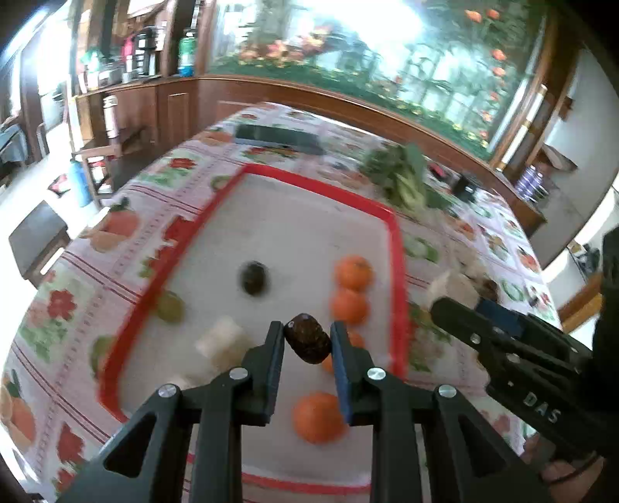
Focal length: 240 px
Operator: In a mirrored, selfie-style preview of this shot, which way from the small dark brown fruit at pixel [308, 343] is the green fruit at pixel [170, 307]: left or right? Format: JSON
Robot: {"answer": "right"}
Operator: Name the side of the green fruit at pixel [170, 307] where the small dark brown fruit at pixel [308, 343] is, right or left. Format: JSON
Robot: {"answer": "right"}
